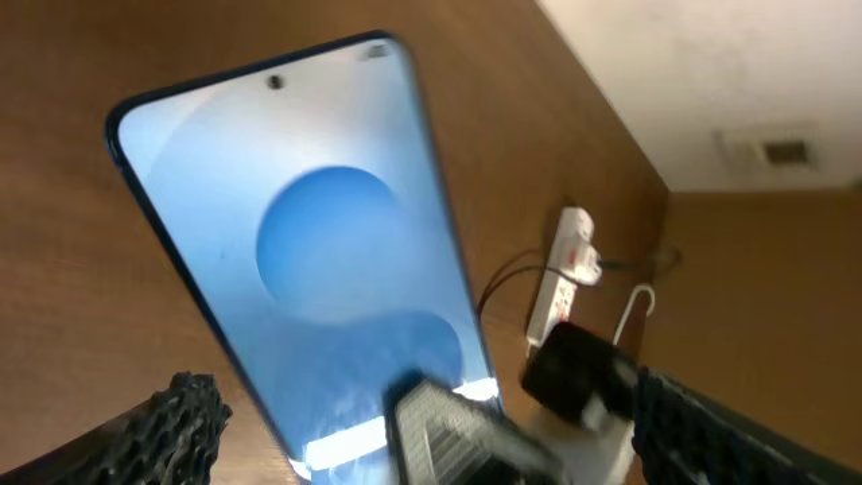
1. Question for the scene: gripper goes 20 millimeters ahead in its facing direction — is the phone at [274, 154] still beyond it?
yes
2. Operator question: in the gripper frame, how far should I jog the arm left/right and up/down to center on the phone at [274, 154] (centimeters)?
It's 3.8 centimeters to the left and 4.4 centimeters up in the gripper's frame.
